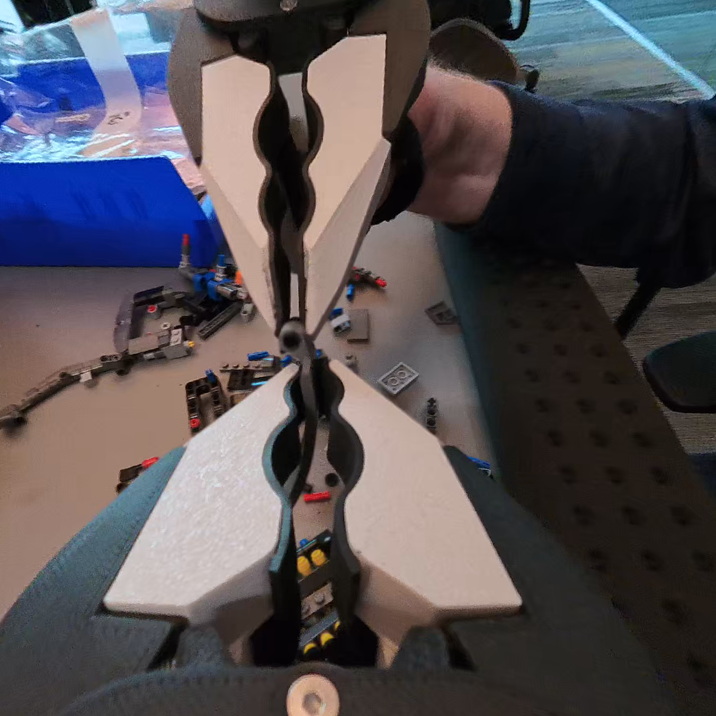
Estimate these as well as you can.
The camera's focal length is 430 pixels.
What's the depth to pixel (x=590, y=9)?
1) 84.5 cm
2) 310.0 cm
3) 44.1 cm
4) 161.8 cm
2
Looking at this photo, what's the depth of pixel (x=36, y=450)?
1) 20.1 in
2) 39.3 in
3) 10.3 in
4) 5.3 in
3
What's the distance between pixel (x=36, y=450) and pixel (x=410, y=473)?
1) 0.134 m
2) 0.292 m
2
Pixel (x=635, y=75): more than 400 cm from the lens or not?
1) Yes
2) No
2
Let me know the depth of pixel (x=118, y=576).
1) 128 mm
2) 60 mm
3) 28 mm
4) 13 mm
2
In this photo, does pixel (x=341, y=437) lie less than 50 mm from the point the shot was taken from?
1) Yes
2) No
2
